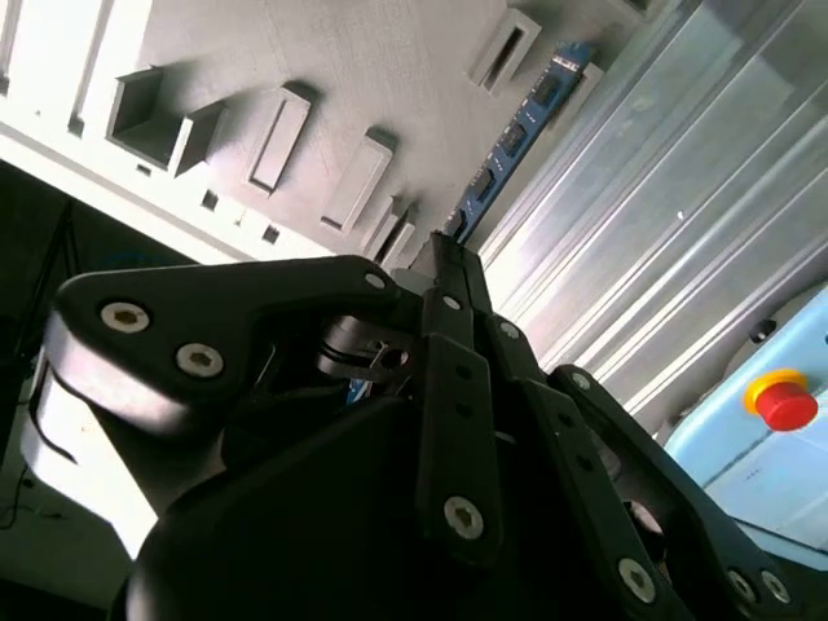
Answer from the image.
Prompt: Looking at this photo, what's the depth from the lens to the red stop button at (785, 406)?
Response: 11 in.

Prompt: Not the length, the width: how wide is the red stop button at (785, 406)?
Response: roughly 1 in

